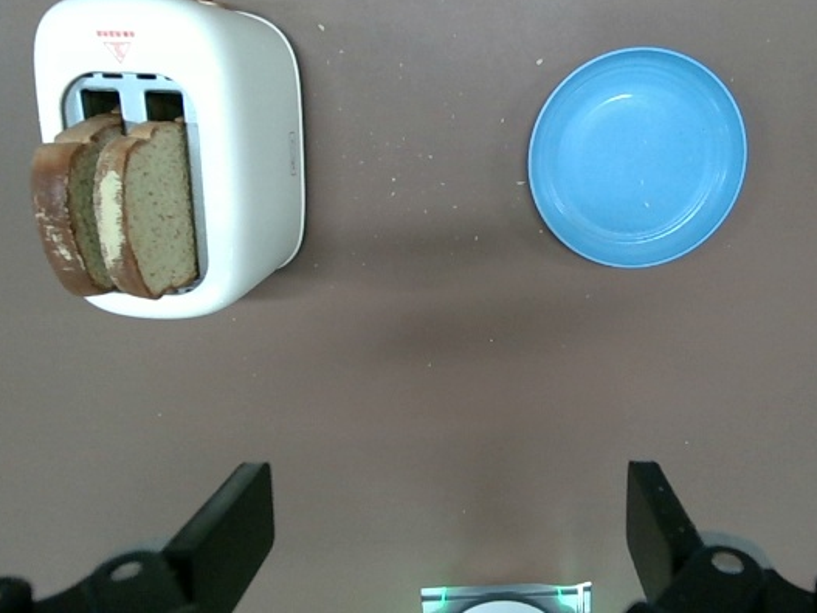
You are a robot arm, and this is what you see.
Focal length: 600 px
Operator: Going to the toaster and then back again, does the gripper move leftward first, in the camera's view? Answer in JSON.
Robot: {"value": "yes"}
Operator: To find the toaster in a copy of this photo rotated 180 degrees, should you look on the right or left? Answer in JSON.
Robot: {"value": "right"}
